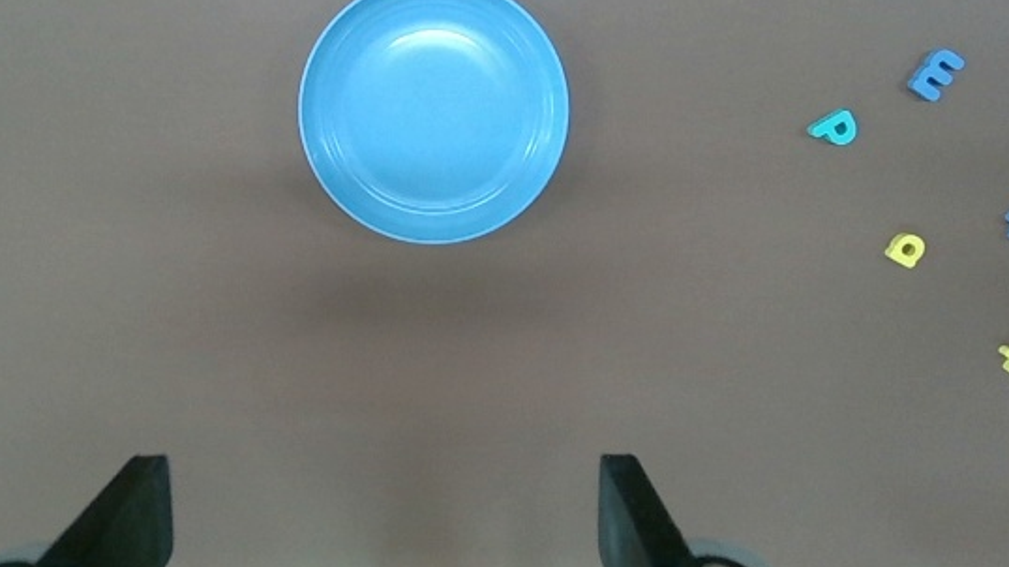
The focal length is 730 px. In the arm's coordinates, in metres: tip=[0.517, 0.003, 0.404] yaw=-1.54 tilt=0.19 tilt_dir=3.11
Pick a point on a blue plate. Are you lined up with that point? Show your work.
Blue plate: pixel (432, 109)
Spot straight below the gripper: (425, 131)
Offset right in the image ≈ 0.005 m
Offset up in the image ≈ 0.016 m
Image right, in the arm's axes = (cos(yaw), sin(yaw)) = (cos(-1.54), sin(-1.54)) = (0.031, -1.000)
Image up, in the arm's axes = (-sin(yaw), cos(yaw)) = (1.000, 0.031)
Move = offset right × image right + offset up × image up = 0.005 × (0.031, -1.000) + 0.016 × (1.000, 0.031) = (0.016, -0.005) m
Target = tip + move = (0.517, 0.003) + (0.016, -0.005) = (0.533, -0.002) m
Distance to move = √(0.016² + (-0.005)²) = 0.017 m
Lined up (within 0.02 m)? 0.017 < 0.02, so yes
